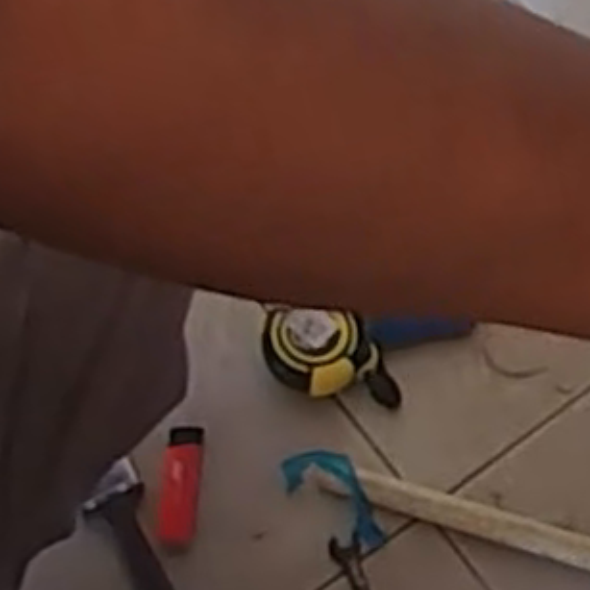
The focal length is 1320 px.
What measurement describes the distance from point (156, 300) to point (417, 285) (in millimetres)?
308

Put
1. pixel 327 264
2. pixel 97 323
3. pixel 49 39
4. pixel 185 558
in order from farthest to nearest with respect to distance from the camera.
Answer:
pixel 185 558
pixel 97 323
pixel 327 264
pixel 49 39

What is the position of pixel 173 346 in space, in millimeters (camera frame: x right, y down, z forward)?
(-60, 26, 666)

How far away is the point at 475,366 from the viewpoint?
3.050ft

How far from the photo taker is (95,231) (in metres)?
0.341

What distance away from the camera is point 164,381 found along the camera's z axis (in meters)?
0.677

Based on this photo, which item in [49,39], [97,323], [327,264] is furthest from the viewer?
[97,323]

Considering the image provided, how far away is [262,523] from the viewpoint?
89.9 cm

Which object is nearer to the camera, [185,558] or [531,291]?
[531,291]

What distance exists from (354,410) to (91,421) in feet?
1.049

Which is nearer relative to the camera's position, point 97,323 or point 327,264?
point 327,264

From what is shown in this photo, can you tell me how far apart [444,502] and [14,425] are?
0.391 m

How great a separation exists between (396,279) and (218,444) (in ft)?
1.977

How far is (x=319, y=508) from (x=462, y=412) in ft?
0.397

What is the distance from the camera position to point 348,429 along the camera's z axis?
91.5 centimetres

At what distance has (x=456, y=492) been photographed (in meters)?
0.895

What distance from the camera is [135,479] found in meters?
0.916

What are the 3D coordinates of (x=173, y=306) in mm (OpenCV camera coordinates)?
(-58, 6, 648)

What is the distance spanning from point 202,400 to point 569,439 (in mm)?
262

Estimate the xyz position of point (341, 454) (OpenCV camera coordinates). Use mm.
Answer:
(31, 109, 896)

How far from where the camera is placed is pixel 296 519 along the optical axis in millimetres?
896

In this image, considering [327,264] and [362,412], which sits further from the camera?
[362,412]

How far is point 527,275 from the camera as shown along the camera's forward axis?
13.15 inches
